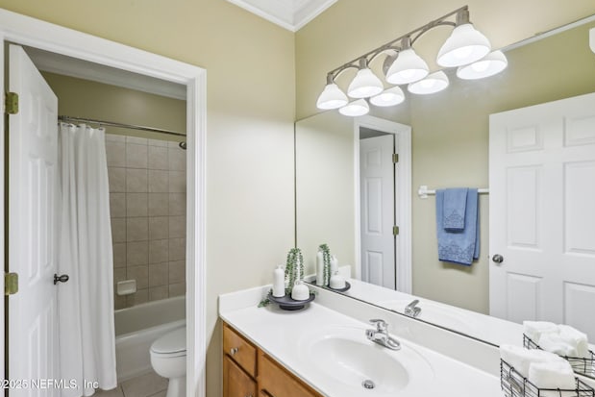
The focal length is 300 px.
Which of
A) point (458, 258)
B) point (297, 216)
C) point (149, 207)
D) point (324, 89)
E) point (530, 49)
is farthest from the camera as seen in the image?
point (149, 207)

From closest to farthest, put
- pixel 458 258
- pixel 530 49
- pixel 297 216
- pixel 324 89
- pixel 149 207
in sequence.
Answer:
pixel 530 49, pixel 458 258, pixel 324 89, pixel 297 216, pixel 149 207

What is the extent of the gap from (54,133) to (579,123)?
249 cm

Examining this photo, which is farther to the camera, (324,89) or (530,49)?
(324,89)

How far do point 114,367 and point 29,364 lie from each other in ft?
3.22

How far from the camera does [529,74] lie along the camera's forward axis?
3.24 feet

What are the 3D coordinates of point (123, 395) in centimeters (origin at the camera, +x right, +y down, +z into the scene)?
(-124, 140, 214)

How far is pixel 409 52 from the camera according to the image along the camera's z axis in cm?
115

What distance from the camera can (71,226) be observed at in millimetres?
2037

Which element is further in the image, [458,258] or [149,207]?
[149,207]

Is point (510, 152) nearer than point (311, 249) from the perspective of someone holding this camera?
Yes

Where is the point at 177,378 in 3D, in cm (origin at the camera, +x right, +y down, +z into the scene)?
(-78, 116, 194)

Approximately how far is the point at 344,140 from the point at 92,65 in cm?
210

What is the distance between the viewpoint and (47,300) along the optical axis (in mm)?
1644

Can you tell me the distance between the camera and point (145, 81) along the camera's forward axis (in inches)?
103

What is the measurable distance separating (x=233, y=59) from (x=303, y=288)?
1.32m

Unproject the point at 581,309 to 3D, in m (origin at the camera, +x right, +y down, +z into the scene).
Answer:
(0.85, 0.33, 0.89)

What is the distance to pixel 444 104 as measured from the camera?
121 centimetres

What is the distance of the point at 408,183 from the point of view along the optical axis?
133 cm

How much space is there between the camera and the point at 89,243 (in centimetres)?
216

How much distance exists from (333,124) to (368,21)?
1.76ft

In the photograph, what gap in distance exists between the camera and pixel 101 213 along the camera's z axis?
2.18 m

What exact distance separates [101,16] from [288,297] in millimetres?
1592
